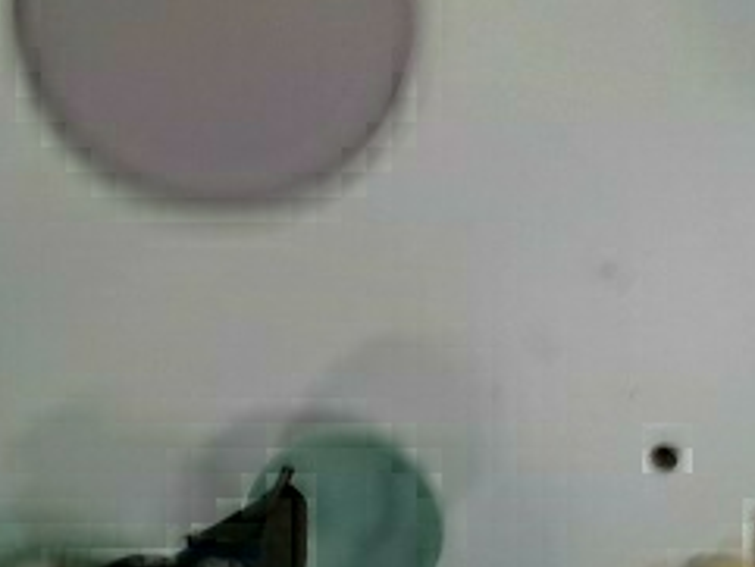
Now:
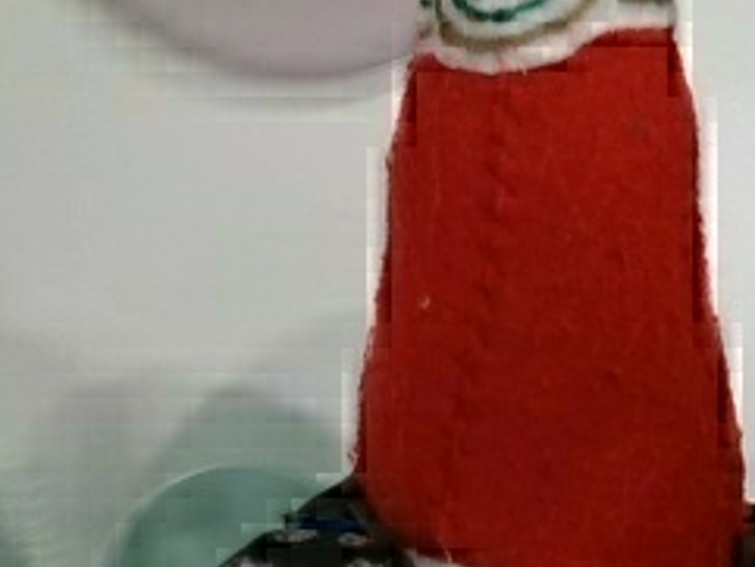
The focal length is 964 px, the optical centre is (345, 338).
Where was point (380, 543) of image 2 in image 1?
on the gripper
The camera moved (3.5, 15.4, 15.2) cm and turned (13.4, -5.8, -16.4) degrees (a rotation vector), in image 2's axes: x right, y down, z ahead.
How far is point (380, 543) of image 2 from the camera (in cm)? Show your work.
Match in image 1: it moves with the camera, so can't triangulate
Depth ≈ 13.2 cm
